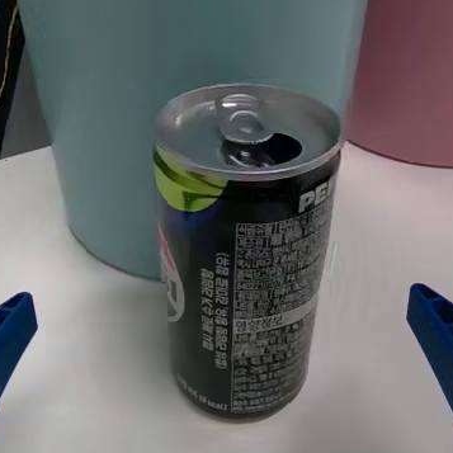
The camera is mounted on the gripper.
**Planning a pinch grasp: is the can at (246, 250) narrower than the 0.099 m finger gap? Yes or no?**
yes

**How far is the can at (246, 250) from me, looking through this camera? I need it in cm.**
12.8 cm

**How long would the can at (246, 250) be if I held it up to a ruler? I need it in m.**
0.110 m

